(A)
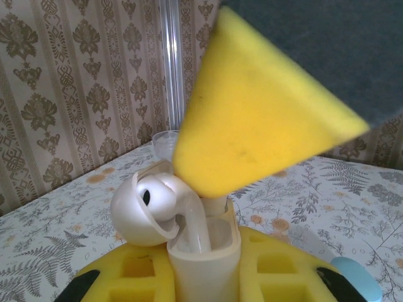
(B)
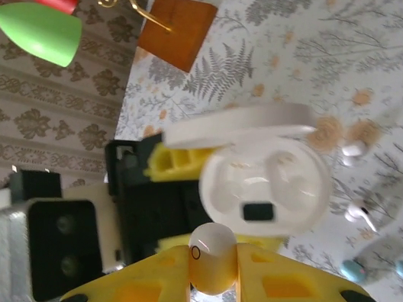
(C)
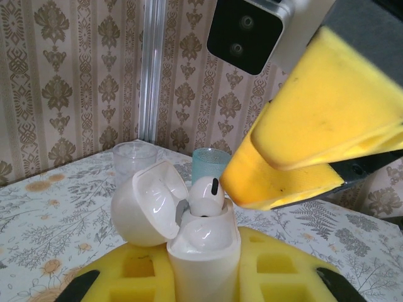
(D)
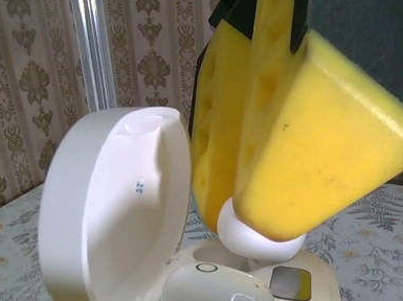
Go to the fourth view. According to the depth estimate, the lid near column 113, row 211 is 82 mm from the camera.
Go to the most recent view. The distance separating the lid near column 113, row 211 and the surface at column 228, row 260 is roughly 30 mm.
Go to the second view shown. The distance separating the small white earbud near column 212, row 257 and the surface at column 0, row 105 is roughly 691 mm.
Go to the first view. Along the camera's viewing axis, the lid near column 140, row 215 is 59 mm out.
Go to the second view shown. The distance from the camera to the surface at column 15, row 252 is 118 mm.
